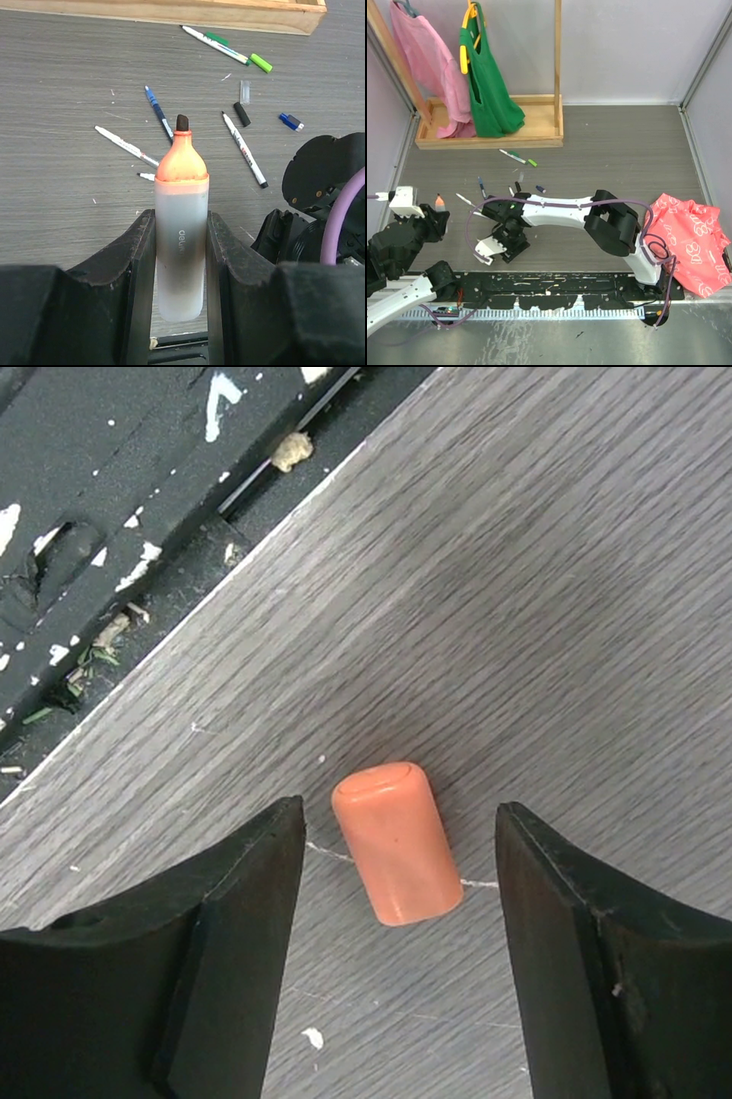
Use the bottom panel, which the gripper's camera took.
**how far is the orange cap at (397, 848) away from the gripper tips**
0.010m

